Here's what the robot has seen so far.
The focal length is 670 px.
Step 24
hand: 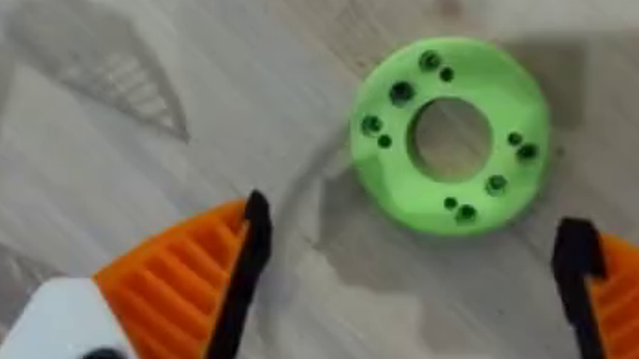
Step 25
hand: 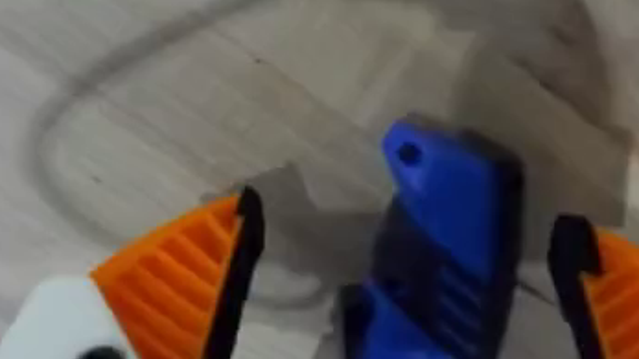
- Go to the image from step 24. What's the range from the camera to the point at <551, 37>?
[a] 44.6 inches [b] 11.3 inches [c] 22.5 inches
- b
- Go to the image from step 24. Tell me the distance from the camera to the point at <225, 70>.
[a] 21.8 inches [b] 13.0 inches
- b
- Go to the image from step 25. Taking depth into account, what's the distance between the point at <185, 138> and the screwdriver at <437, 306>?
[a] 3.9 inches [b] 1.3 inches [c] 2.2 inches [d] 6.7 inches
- a
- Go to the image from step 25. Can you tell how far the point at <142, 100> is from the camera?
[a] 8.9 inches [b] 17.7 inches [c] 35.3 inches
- a
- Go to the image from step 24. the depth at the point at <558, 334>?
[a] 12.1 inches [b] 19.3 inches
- a
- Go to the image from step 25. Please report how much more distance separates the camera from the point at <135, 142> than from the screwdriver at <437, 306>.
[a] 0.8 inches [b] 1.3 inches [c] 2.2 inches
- b
